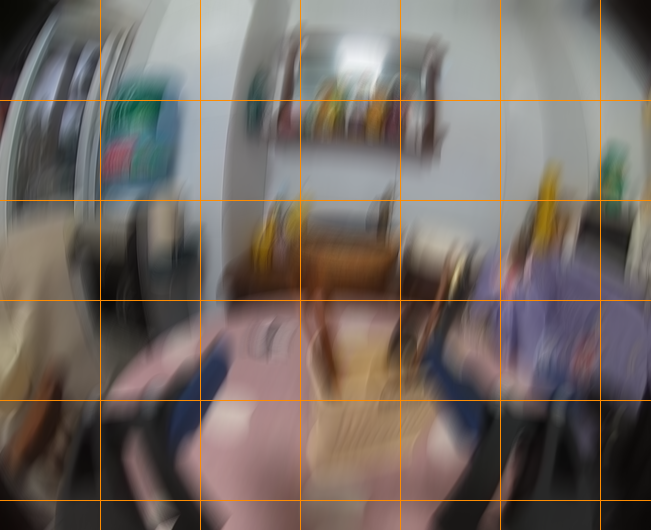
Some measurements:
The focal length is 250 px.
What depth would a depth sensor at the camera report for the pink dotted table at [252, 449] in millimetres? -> 244 mm.
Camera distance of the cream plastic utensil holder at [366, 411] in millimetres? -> 186 mm.
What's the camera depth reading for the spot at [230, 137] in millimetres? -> 667 mm.
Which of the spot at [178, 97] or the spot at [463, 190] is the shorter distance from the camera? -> The spot at [178, 97].
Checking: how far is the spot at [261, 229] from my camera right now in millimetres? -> 1040 mm.
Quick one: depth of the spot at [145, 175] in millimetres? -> 549 mm.
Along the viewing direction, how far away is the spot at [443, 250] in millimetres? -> 631 mm.
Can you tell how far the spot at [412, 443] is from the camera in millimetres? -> 247 mm.
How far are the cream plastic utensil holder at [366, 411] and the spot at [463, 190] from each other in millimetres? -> 1141 mm.
